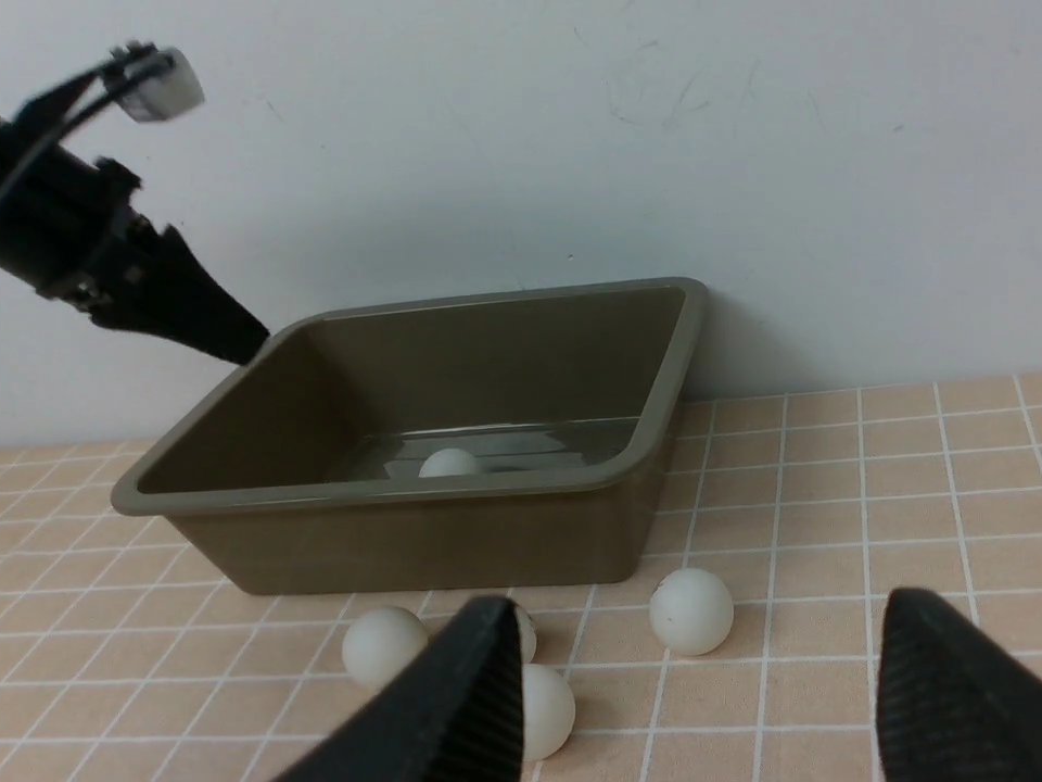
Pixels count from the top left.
Q1. Which image half, left or right, should the arm drop a lid in so it is on the other side from the plain ball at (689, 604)?
A1. left

Q2. To centre the plain ball in the photo, should the plain ball be slid right or left, as seen from the camera?
A2. left

Q3. If someone wrote a minus sign in front of their answer for the length of the plain ball minus the length of the smooth plastic box at (530, 378), did they err?
A3. no

